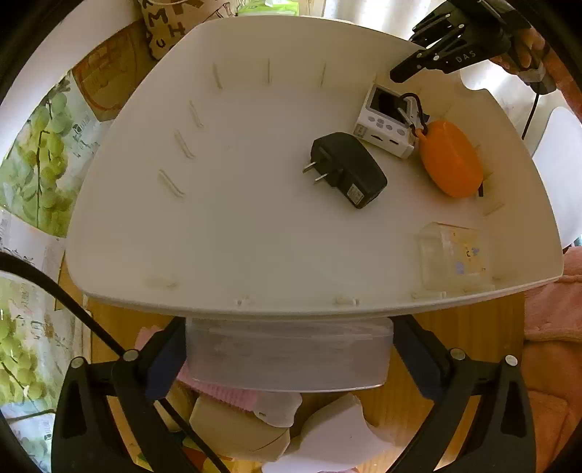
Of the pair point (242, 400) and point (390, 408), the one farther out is point (390, 408).
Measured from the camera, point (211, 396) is 10.0 centimetres away.
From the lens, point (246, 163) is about 17.0 centimetres away.
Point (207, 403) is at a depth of 9.9 centimetres.
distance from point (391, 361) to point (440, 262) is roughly 7.9 centimetres
